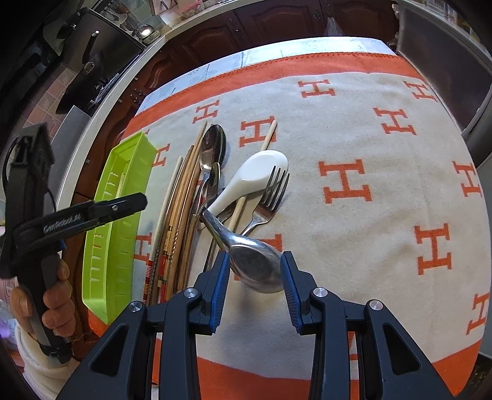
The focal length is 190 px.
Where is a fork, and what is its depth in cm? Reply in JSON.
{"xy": [267, 207], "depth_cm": 18.0}
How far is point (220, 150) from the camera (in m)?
0.207
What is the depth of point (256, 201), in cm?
18.9
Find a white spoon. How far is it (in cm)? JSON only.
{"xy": [251, 177], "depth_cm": 17.8}
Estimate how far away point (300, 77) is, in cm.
22.6
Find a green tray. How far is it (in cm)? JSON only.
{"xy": [110, 245], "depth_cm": 19.1}
